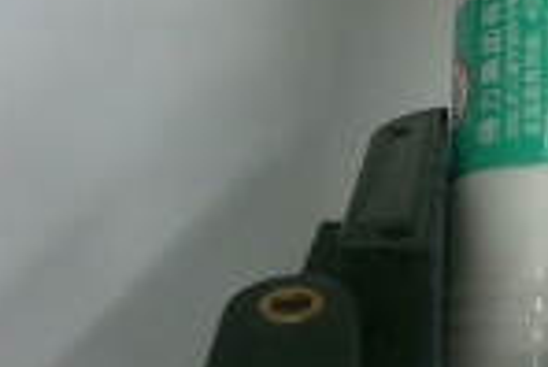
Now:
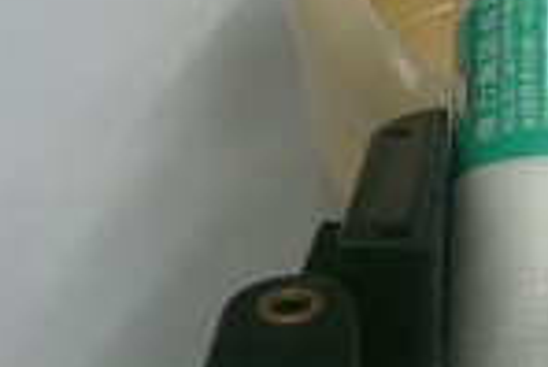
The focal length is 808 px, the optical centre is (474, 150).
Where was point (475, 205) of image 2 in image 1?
moved
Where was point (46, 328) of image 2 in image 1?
[229, 102]
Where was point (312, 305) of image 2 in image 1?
on the gripper
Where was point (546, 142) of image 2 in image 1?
moved
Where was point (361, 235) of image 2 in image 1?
on the gripper
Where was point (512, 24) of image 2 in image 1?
moved
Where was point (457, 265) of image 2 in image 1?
on the gripper
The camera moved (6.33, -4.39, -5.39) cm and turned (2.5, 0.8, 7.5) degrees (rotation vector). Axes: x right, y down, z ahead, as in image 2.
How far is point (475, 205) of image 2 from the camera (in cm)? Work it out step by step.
In image 1: it moved, so can't triangulate
Depth by eye ≈ 9.2 cm
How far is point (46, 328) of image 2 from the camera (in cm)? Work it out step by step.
In image 1: (229, 102)
Lens distortion: small
Without the rotation = (229, 102) rotated by (-2.5, -0.8, -7.5) degrees = (215, 170)
Parallax in x = 215 − 46 = 169 px
Pixels from centre = 215 − 474 = -259 px
Depth = (focal length × move right − pixels from centre × move ahead) ÷ parallax = (808 × 6.33 − (-259) × (-5.39)) ÷ 169 = (5114.64 − 1396.01) ÷ 169 = 3718.63 ÷ 169 = 22.0 cm
